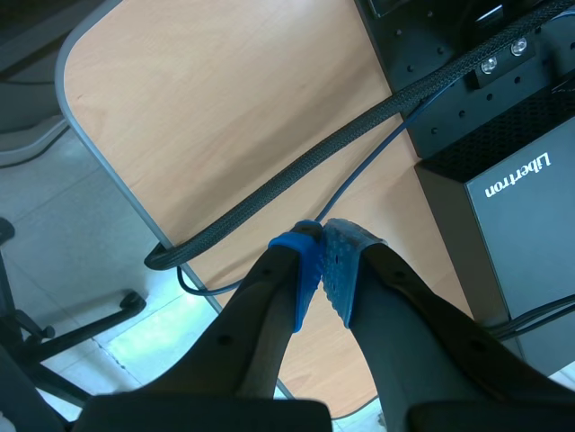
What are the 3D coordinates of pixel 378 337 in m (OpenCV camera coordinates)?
(0.023, 0.030, 0.094)

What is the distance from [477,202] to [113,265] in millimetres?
1092

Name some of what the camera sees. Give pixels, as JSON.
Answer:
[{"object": "black cable", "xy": [296, 175]}]

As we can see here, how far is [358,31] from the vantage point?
29.2cm

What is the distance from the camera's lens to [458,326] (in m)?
0.071

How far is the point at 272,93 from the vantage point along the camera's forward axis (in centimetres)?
29.7

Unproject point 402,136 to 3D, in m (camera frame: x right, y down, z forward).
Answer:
(0.103, -0.080, 0.327)

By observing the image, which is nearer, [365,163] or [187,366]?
[187,366]

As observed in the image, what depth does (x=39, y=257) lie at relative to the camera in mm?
1048

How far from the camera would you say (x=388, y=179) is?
341mm

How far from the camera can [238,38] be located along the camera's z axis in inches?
10.98

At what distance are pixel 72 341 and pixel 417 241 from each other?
1050 mm

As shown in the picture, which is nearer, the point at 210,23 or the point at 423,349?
the point at 423,349

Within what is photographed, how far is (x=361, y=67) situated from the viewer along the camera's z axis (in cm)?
30.2

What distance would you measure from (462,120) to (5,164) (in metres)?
1.117

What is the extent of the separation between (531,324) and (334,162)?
0.763 ft

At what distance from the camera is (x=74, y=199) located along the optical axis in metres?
1.011
